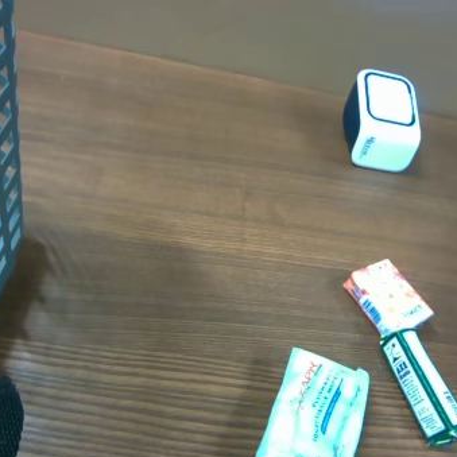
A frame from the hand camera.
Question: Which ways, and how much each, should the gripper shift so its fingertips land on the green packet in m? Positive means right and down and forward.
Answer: (0.154, 0.207, 0.196)

